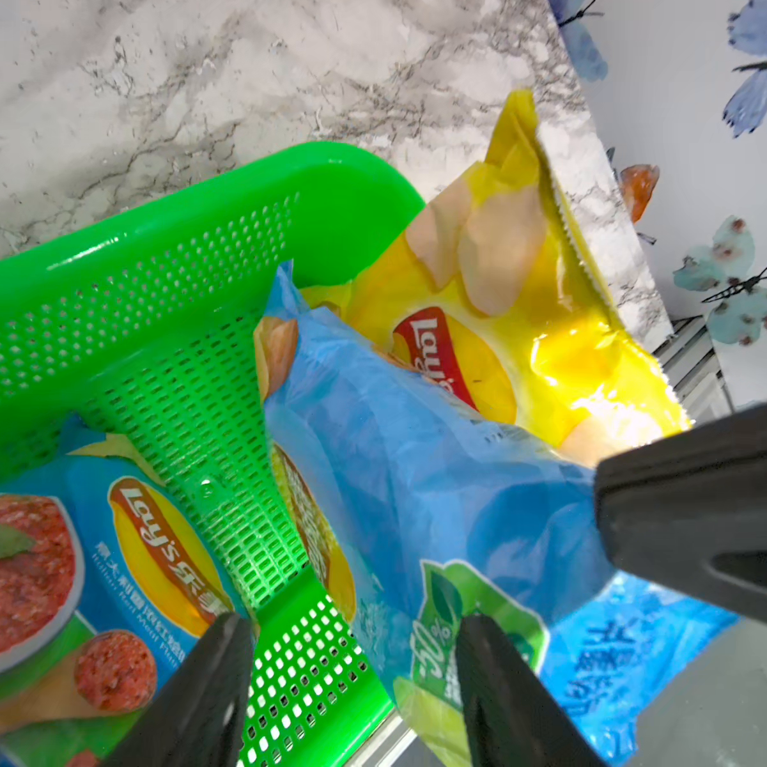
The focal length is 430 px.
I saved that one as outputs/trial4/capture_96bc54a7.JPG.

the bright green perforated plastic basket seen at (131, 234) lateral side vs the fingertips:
Left
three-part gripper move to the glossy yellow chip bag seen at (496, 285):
4.8 centimetres right, 5.2 centimetres up, 8.2 centimetres forward
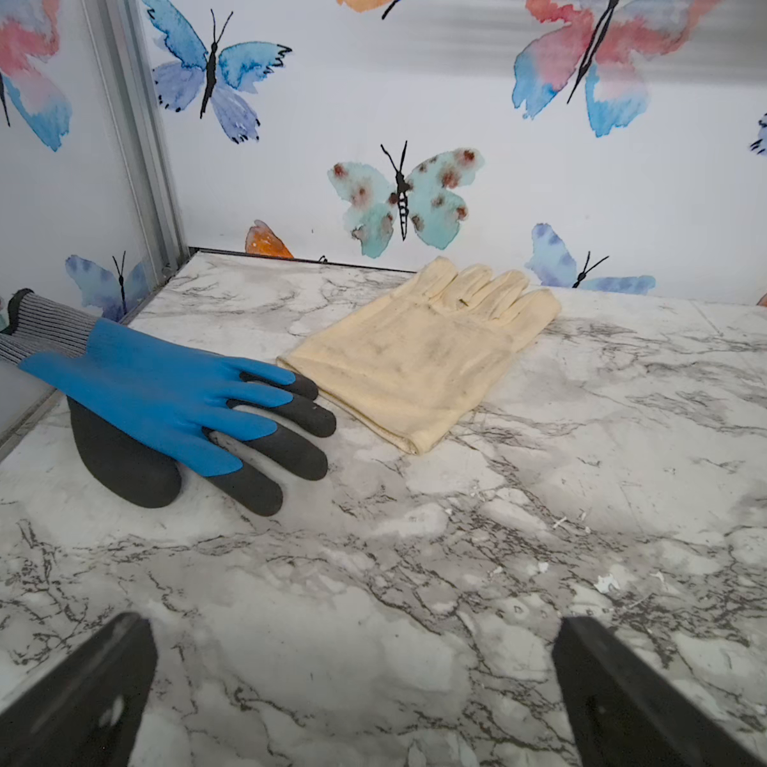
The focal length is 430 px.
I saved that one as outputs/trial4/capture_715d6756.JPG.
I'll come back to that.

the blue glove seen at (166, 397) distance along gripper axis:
16.5 centimetres
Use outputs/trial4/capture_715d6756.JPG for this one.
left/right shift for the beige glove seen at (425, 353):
5.5 centimetres right
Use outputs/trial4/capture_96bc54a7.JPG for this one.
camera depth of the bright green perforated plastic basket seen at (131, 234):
19.3 centimetres
